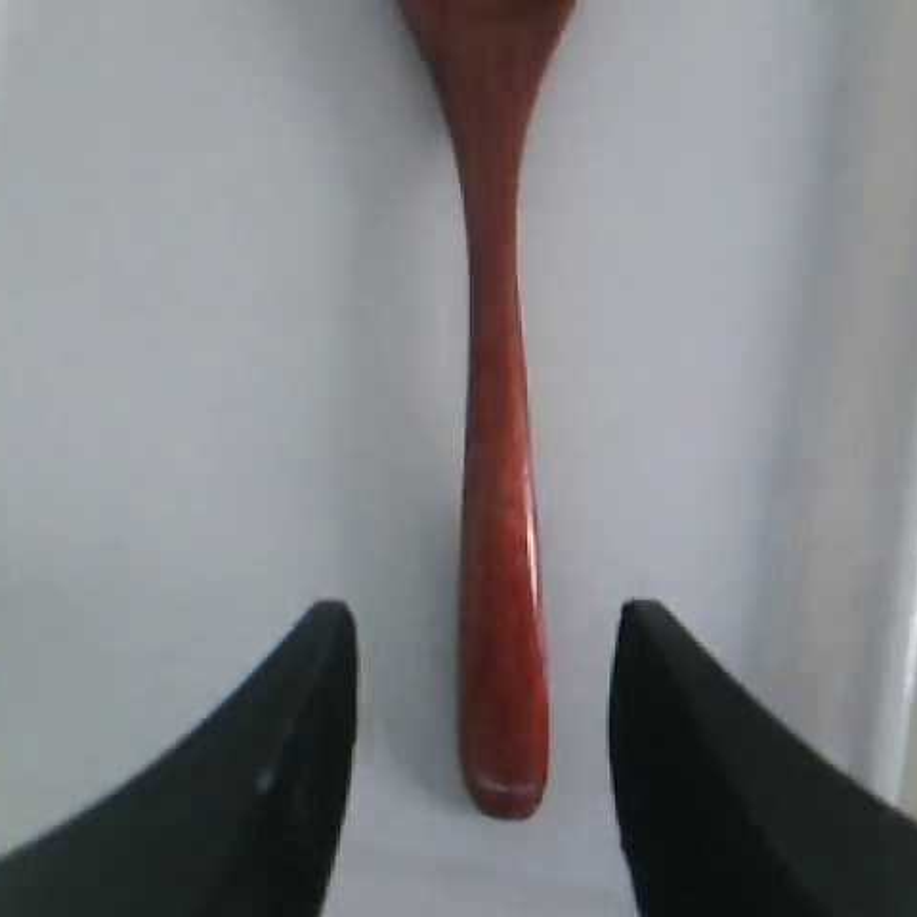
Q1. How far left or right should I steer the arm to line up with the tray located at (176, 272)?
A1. 5.8 centimetres to the left

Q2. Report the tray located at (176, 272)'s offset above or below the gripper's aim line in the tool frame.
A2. 3.6 centimetres up

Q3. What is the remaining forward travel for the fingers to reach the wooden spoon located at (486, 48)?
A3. ~8.1 centimetres

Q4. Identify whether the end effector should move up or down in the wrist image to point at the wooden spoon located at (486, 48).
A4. up

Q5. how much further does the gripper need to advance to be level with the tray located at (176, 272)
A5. ~7.5 centimetres

